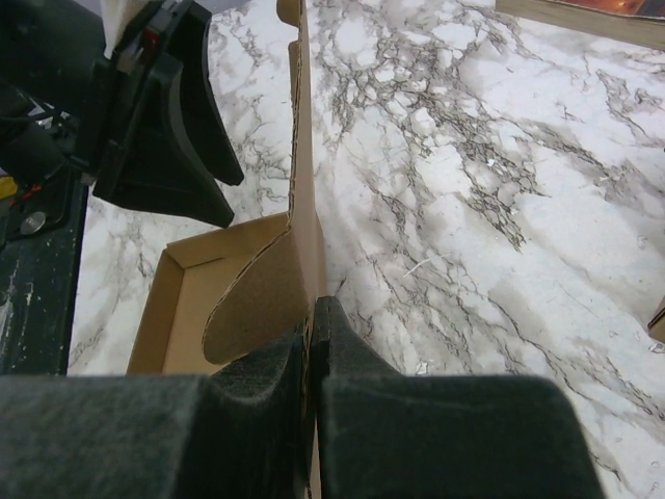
Need to know if the spot at pixel 462,29 is further from the camera than the spot at pixel 219,128. Return a boolean.
True
So which is further, the spot at pixel 627,418 or the spot at pixel 640,40?
The spot at pixel 640,40.
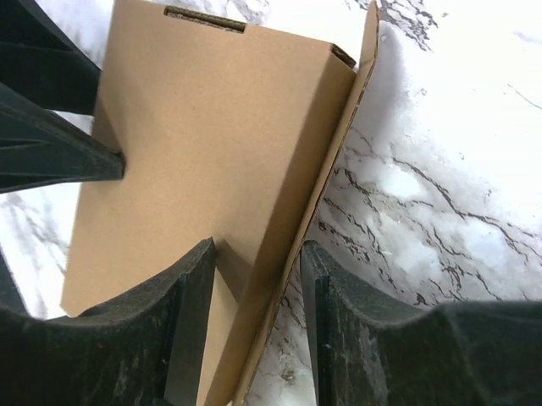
Need to know if the spot at pixel 14,282 is further from the camera than the spot at pixel 254,157. Return a boolean.
True
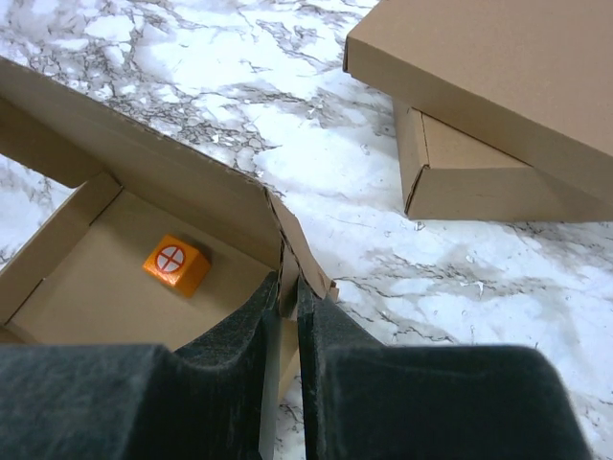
Need to know if the spot at pixel 465,267 is further from the camera than the spot at pixel 515,118. Return a boolean.
True
